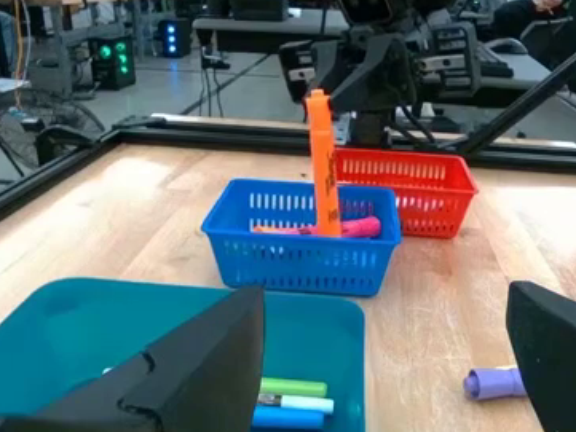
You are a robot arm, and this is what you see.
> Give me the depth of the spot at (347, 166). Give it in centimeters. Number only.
58.4
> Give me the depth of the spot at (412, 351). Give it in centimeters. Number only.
35.4
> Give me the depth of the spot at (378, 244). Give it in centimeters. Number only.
38.2
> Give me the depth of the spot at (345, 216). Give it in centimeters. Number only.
49.1
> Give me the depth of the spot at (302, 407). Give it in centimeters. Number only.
28.3
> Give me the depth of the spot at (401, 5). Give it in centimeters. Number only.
42.0
